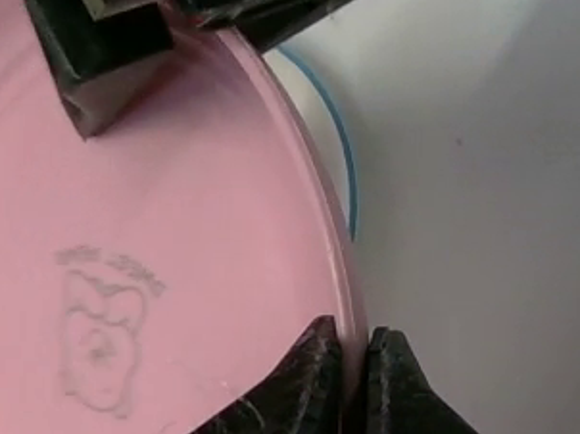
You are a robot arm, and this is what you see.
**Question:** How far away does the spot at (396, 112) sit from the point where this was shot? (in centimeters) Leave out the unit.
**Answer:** 34.9

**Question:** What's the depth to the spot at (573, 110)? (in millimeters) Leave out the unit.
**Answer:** 305

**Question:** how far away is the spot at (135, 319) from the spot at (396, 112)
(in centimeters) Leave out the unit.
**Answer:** 18.8

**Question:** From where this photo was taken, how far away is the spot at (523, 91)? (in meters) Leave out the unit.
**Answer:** 0.317

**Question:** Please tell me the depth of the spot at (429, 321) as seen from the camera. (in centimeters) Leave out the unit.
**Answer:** 32.0

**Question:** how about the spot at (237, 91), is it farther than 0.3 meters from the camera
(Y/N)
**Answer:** N

